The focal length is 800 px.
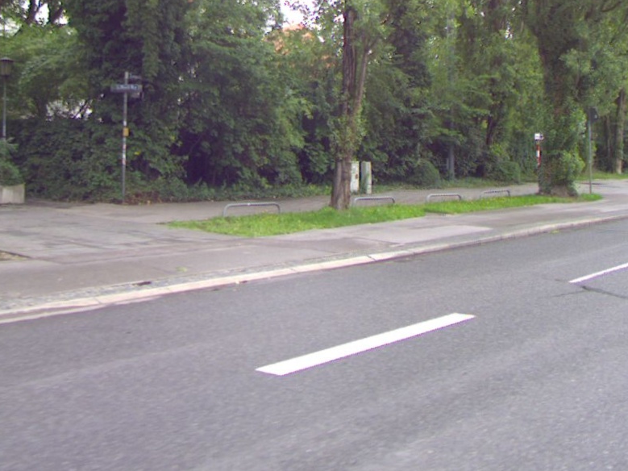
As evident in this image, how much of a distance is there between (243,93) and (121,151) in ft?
14.9

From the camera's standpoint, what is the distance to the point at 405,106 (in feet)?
100

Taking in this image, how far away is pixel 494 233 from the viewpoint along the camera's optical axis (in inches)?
646

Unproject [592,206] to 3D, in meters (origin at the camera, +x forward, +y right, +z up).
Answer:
(24.22, 7.70, 0.87)

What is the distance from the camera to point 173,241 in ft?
43.9

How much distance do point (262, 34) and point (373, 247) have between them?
12887 millimetres

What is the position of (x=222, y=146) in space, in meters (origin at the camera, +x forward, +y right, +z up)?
(25.32, -2.92, 2.71)

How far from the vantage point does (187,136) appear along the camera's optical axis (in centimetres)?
2621

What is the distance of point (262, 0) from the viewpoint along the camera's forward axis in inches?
1002

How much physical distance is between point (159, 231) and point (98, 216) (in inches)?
115

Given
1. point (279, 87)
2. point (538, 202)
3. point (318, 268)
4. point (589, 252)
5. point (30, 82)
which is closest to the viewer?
point (318, 268)

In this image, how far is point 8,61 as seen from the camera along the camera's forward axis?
77.9 feet

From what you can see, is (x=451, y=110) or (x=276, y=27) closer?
(x=276, y=27)

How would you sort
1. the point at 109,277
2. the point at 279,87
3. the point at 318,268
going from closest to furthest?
the point at 109,277, the point at 318,268, the point at 279,87

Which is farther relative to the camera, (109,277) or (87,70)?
(87,70)

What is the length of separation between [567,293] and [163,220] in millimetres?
9458

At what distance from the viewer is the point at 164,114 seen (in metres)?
21.7

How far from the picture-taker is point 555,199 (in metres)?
26.1

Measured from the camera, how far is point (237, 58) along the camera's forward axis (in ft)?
70.5

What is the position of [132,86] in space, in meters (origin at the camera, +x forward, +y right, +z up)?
(20.29, -4.70, 3.72)

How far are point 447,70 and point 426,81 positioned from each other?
198 cm

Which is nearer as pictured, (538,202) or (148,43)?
(148,43)

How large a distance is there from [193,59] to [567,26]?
12055 millimetres
